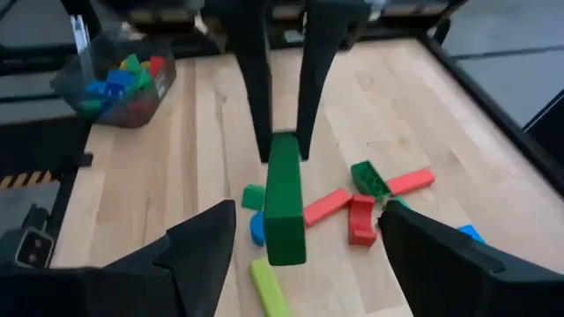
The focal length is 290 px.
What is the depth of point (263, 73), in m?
0.144
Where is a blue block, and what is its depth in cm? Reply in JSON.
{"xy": [253, 225], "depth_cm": 36.7}
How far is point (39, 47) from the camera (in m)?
0.620
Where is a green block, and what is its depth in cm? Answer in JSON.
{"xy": [285, 228], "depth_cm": 10.0}
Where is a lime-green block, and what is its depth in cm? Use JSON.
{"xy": [265, 286], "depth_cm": 33.2}
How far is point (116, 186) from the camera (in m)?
0.431
